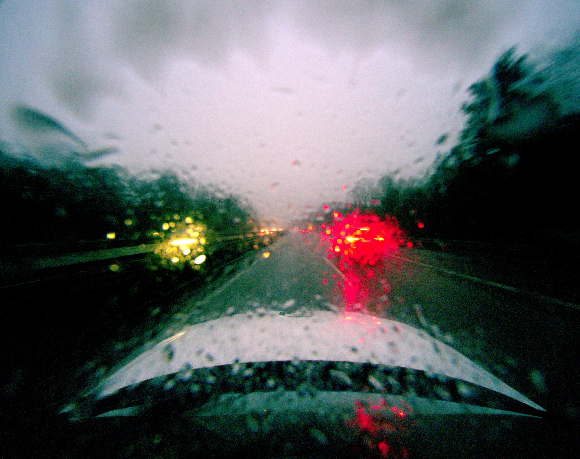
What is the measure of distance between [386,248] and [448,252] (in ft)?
23.6

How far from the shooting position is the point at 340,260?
33.7 ft

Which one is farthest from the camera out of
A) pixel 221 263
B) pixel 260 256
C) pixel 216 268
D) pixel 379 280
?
pixel 260 256

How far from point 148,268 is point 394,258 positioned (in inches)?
334

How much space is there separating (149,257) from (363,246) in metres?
7.49

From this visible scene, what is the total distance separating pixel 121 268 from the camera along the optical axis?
467 centimetres

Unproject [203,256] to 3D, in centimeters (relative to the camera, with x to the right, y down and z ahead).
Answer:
(-409, 126, 980)

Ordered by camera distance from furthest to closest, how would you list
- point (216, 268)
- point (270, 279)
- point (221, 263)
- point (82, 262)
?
point (221, 263) → point (216, 268) → point (270, 279) → point (82, 262)

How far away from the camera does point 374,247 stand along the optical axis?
351 inches

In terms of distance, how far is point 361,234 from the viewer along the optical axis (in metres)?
9.07

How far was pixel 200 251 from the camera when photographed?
848cm

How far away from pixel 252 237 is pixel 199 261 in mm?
11022

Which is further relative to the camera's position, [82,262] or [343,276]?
[343,276]

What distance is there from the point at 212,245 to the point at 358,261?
6.68m

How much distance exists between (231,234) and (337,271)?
8.10m

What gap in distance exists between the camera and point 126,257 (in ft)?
19.3

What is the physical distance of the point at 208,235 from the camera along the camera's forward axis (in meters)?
9.76

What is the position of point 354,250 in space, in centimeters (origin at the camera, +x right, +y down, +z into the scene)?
(252, 90, 903)

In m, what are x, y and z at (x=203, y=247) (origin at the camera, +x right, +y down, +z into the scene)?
(-4.11, 0.87, 9.88)

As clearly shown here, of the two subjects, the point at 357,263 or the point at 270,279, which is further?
the point at 357,263

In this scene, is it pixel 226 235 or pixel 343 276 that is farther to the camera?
pixel 226 235

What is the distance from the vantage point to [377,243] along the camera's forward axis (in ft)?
29.4

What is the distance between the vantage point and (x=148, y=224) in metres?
44.5
